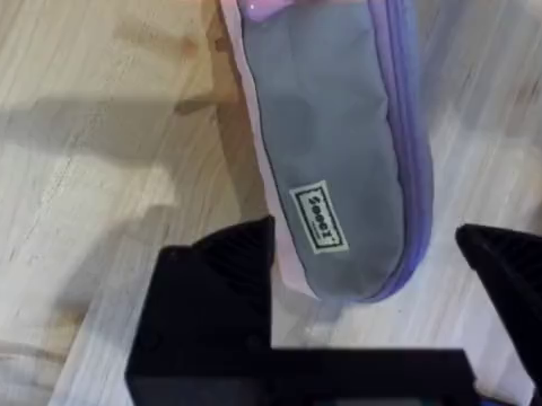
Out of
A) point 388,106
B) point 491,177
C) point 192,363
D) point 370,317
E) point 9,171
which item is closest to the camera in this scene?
point 192,363

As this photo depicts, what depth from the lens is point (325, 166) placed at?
8.28 inches

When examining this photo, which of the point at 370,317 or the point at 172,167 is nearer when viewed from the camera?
the point at 172,167

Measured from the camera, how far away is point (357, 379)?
3.68 inches

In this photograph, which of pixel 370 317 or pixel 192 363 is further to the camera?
pixel 370 317

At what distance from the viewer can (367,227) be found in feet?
0.680

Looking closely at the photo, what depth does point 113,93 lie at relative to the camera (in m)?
0.237

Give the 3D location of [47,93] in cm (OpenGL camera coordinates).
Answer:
(-12.2, 6.0, -22.7)

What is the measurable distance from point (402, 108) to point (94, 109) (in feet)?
0.548

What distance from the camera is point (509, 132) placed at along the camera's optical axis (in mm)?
322

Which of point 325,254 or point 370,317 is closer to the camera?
point 325,254

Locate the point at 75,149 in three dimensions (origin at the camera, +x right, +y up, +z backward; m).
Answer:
(-0.110, 0.030, -0.232)

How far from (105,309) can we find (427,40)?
0.922 ft

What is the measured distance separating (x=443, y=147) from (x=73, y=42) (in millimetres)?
253

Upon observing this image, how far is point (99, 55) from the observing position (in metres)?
0.234

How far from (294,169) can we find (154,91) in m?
0.096

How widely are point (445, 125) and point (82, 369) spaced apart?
29.1 centimetres

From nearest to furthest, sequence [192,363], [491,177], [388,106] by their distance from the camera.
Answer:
[192,363], [388,106], [491,177]

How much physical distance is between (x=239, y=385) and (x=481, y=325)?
0.293 m

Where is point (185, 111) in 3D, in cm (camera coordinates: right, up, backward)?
(-5.1, 5.5, -24.9)

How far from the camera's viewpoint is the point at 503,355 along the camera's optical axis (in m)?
0.333

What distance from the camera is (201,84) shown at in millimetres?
251

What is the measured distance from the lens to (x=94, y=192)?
0.237 meters
